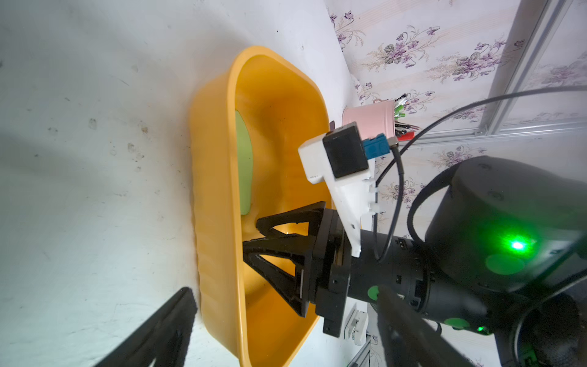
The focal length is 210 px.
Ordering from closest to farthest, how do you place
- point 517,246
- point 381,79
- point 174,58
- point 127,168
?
point 517,246 < point 127,168 < point 174,58 < point 381,79

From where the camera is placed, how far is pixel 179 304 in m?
0.08

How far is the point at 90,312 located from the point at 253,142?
7.03 inches

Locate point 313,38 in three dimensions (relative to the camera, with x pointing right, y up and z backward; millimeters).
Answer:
(43, 244, -377)

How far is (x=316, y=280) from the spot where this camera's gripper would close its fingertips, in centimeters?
7.2

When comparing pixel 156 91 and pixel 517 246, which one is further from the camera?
pixel 156 91

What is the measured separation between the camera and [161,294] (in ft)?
0.51

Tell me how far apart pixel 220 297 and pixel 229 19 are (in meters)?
0.24

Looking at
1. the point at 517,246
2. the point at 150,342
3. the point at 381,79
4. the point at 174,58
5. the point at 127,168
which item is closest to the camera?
the point at 150,342

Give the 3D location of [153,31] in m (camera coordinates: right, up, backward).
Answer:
(-0.100, 0.102, -0.150)

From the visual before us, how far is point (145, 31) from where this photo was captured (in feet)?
0.48

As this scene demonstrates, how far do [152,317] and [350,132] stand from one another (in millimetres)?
127

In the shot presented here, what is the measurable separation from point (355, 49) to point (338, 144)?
1.796 feet

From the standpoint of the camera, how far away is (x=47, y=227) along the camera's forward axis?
107 mm

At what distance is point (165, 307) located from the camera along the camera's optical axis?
0.08 metres

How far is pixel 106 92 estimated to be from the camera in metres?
0.13

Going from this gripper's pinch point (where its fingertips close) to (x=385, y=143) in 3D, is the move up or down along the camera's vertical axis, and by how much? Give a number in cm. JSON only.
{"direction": "up", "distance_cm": 7.3}

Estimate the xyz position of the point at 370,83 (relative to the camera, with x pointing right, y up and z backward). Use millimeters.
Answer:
(258, 294, -663)

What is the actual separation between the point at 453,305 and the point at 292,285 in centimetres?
11.6

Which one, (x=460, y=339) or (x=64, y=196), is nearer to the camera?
(x=64, y=196)

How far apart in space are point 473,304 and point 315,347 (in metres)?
0.33

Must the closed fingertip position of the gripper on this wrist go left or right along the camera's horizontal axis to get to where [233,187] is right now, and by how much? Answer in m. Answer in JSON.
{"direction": "left", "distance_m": 0.036}

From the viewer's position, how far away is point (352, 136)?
0.421 feet

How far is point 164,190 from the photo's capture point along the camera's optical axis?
0.16m

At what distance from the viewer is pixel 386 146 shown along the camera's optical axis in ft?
0.44

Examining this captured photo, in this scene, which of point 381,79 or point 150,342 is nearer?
point 150,342

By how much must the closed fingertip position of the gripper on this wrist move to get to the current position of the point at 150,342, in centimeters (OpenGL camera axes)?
(-4.5, 0.2, 2.9)
